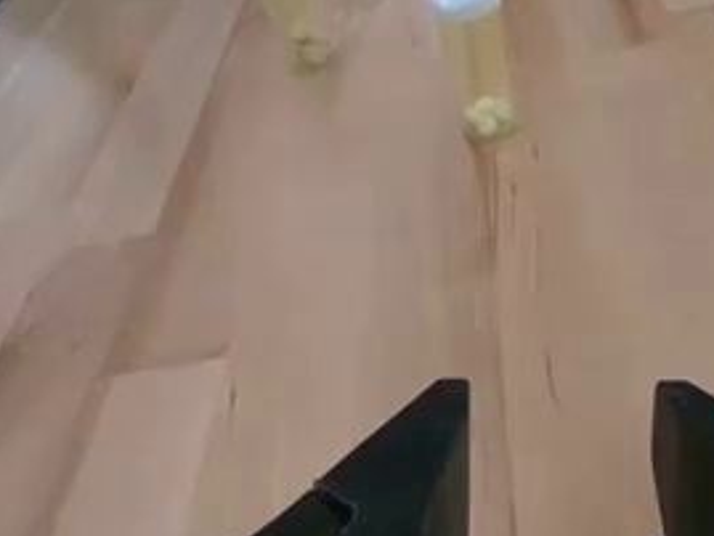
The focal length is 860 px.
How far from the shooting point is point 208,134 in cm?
42.0

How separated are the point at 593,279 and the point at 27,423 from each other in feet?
0.626

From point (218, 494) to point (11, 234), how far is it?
195 millimetres

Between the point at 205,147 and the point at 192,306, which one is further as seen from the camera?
the point at 205,147

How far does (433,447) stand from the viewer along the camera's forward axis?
0.084 m

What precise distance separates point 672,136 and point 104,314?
8.82 inches

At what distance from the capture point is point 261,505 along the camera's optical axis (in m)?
0.247

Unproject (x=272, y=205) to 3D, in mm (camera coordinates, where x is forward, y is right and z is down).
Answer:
(359, -33, -25)

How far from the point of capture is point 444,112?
14.84 inches

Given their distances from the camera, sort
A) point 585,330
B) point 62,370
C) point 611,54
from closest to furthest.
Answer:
point 585,330
point 62,370
point 611,54

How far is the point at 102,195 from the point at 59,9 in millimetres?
257

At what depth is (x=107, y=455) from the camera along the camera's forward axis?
28.0 centimetres

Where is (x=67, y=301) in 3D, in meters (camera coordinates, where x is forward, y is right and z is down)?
(0.348, -0.107, 0.013)

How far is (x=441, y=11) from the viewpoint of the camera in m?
0.316

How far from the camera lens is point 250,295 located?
1.048 ft

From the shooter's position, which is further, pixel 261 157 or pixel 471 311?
pixel 261 157

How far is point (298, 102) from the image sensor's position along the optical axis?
0.420 meters

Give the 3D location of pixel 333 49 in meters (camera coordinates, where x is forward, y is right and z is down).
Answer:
(0.453, -0.011, -0.113)

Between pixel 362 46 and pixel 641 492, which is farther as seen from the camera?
pixel 362 46

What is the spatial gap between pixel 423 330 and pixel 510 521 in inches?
3.09

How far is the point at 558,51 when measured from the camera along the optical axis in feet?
1.279

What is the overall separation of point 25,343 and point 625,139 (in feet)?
0.776

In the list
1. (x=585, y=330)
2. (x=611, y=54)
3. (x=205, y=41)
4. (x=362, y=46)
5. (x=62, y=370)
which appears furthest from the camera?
(x=205, y=41)
